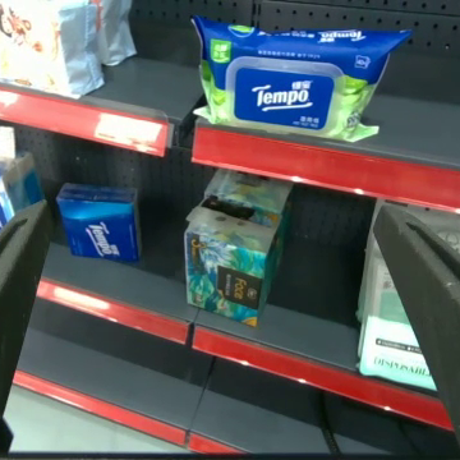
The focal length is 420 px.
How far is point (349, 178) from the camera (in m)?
0.427
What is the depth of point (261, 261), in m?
0.616
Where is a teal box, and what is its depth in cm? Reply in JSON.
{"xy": [235, 249], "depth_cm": 62.4}
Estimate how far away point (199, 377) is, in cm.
107.2
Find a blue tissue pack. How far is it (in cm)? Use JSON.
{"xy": [96, 221], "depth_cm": 79.4}
